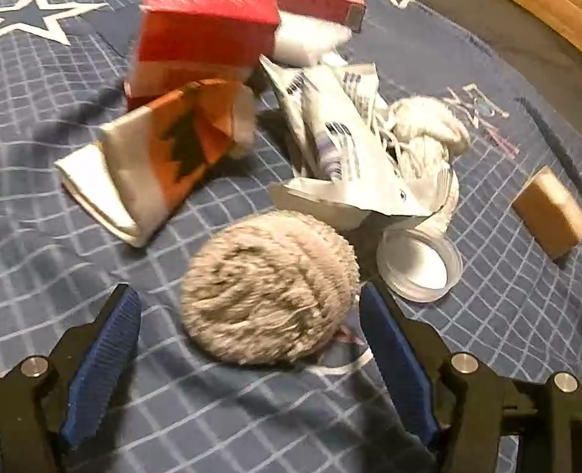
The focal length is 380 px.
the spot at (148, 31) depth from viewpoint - 4.4 in
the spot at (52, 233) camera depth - 4.9 in
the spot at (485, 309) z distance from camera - 6.2 in
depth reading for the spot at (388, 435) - 4.3 in
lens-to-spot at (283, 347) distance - 4.1 in
